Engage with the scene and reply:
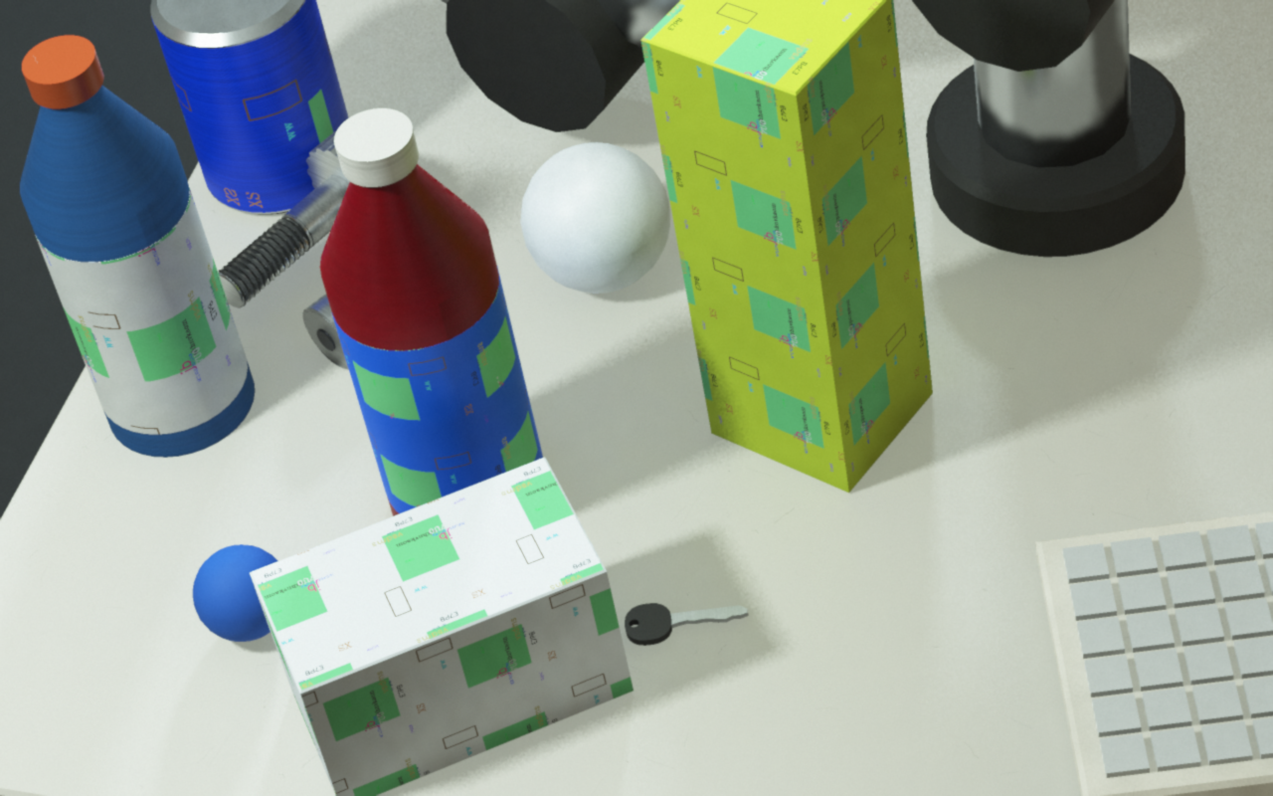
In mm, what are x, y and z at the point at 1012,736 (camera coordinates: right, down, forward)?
(144, 129, 1148)

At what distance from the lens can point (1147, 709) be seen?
1.127 metres

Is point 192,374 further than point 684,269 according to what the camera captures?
Yes

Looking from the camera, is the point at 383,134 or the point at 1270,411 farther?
the point at 1270,411

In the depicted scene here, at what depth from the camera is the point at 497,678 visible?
1.153m

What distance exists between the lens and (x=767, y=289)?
1.183 meters

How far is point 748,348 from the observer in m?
1.219

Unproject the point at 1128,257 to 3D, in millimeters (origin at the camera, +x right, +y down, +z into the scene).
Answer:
(216, -62, 1319)

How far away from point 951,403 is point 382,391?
0.816ft

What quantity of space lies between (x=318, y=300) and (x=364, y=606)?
22.6 cm

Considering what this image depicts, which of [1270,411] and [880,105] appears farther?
[1270,411]

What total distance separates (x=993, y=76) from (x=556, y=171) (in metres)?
0.194

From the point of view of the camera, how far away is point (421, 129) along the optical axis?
56.95 inches

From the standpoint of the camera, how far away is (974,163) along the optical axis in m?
1.323

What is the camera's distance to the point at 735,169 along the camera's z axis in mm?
1143

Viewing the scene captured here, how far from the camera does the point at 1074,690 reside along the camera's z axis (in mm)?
1142

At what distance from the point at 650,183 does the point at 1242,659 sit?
1.134ft

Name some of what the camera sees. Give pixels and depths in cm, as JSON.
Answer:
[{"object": "key", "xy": [663, 622], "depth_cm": 120.7}, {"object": "can", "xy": [252, 94], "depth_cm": 136.1}]
